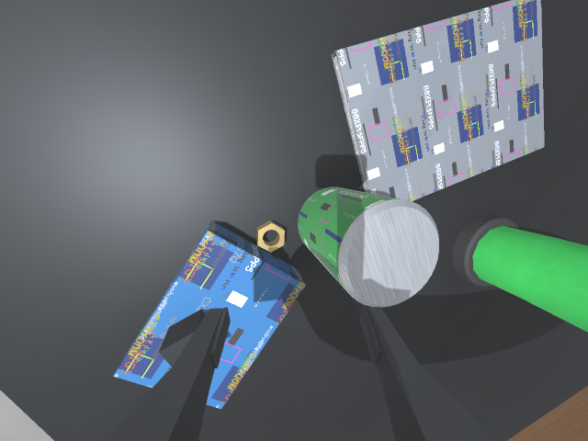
1. what sideways move puts the gripper in line with the point at (371, 62)?
(A) right: 7.2 centimeters (B) left: 7.2 centimeters
A
2. From the gripper's perspective, how far above or below its aim is the point at (371, 62)?
(A) down: 12.2 centimeters (B) up: 12.2 centimeters
B
3. how far the can from gripper fingers
(A) 2.0 centimeters (B) 6.2 centimeters (C) 11.0 centimeters (D) 3.5 centimeters
B
